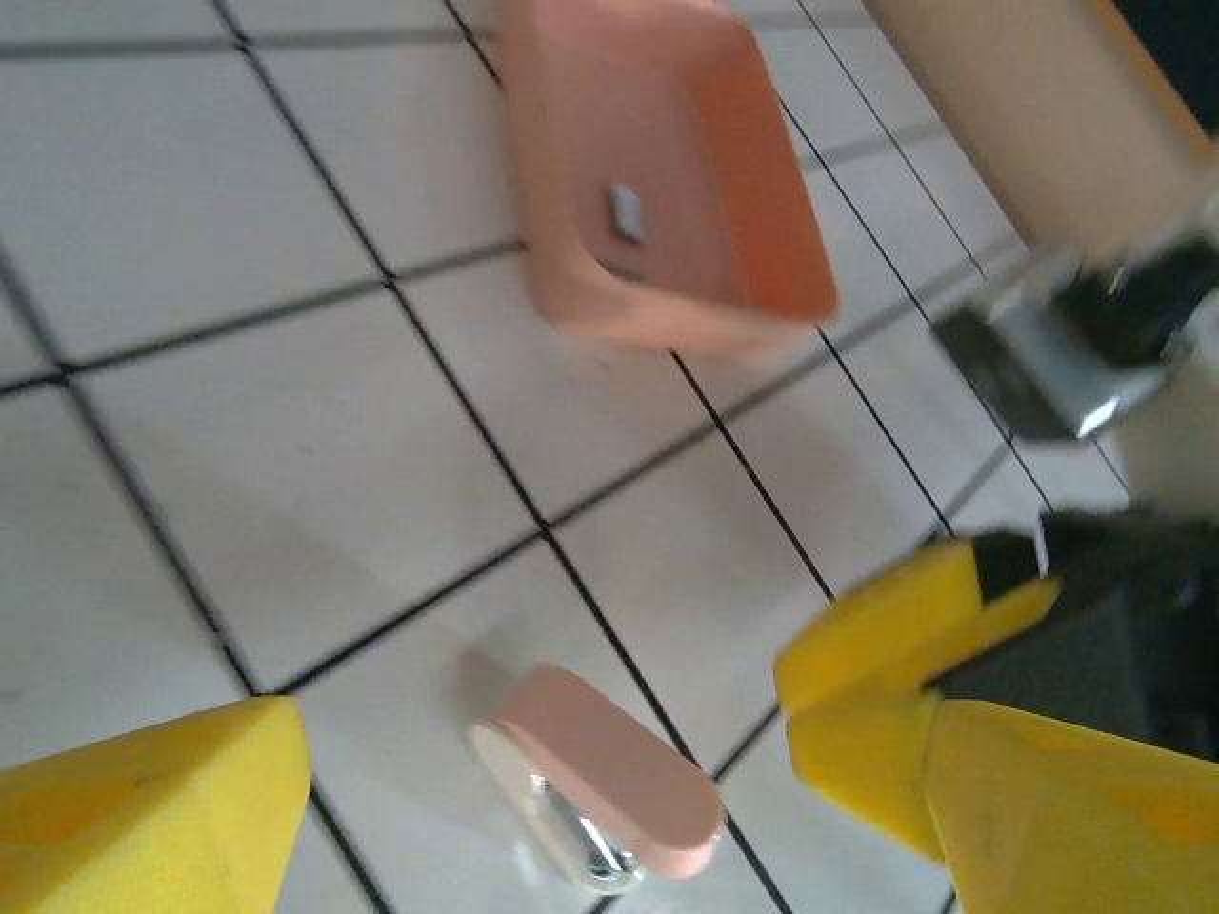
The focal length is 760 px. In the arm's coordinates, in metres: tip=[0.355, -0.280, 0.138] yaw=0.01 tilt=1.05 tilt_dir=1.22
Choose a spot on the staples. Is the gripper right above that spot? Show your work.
Staples: at (623, 212)
Where the gripper would land: (347, 796)
Error right in the image ≈ 0.076 m
Error up in the image ≈ 0.231 m
Image right, in the arm's axes = (cos(yaw), sin(yaw)) = (cos(0.01), sin(0.01)) = (1.000, 0.010)
Image up, in the arm's axes = (-sin(yaw), cos(yaw)) = (-0.010, 1.000)
Move = error right * image right + error up * image up = 0.076 * (1.000, 0.010) + 0.231 * (-0.010, 1.000) = (0.074, 0.232) m
Goal = tip + move = (0.355, -0.280) + (0.074, 0.232) = (0.429, -0.048) m
Distance to move = sqrt(0.074^2 + 0.232^2) = 0.244 m
Lined up (within 0.02 m)? 0.244 >= 0.02, so no
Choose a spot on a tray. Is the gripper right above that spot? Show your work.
Tray: at (572, 267)
Where the gripper would land: (347, 796)
Error right in the image ≈ 0.040 m
Error up in the image ≈ 0.166 m
Image right, in the arm's axes = (cos(yaw), sin(yaw)) = (cos(0.01), sin(0.01)) = (1.000, 0.010)
Image up, in the arm's axes = (-sin(yaw), cos(yaw)) = (-0.010, 1.000)
Move = error right * image right + error up * image up = 0.040 * (1.000, 0.010) + 0.166 * (-0.010, 1.000) = (0.038, 0.166) m
Goal = tip + move = (0.355, -0.280) + (0.038, 0.166) = (0.393, -0.114) m
Distance to move = sqrt(0.038^2 + 0.166^2) = 0.170 m
Lined up (within 0.02 m)? 0.170 >= 0.02, so no
